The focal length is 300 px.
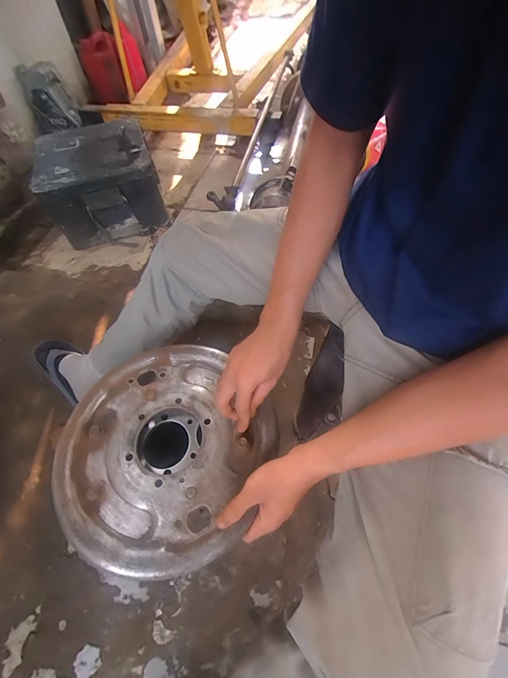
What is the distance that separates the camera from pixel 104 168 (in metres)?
0.924

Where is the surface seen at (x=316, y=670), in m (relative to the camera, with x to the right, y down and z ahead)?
(0.056, 0.296, 0.267)

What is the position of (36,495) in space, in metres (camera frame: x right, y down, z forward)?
(-0.448, 0.322, 0.615)

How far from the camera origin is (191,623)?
1.687 feet

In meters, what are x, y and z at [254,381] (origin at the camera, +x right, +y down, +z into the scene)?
(0.001, 0.052, 0.369)

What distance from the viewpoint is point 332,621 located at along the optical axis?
281 millimetres

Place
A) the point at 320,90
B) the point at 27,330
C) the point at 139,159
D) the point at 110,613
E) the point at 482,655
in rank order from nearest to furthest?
the point at 482,655 → the point at 320,90 → the point at 110,613 → the point at 27,330 → the point at 139,159

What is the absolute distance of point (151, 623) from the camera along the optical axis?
52.0cm

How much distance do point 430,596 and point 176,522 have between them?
0.871 feet

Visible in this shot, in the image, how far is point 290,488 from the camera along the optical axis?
33.0cm

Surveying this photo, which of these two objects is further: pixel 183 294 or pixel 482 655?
pixel 183 294

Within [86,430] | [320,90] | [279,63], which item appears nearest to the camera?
[320,90]

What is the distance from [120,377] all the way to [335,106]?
45.2 cm

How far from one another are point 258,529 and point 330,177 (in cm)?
41.7

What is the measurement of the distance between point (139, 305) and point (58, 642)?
1.967 feet

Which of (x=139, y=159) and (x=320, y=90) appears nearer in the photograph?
(x=320, y=90)

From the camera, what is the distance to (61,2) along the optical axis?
4.185ft

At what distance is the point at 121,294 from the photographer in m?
0.925

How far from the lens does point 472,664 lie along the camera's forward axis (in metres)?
0.223

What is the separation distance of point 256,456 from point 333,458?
123 mm

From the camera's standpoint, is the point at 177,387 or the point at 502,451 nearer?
the point at 502,451

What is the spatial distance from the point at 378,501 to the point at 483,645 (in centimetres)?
11.2

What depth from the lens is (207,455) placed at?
405 mm
